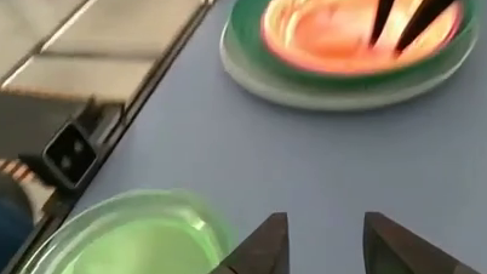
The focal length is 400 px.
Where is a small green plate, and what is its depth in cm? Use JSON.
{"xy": [119, 252], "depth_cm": 28.7}
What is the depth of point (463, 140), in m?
0.31
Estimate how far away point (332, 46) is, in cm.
38.1
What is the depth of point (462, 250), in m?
0.25
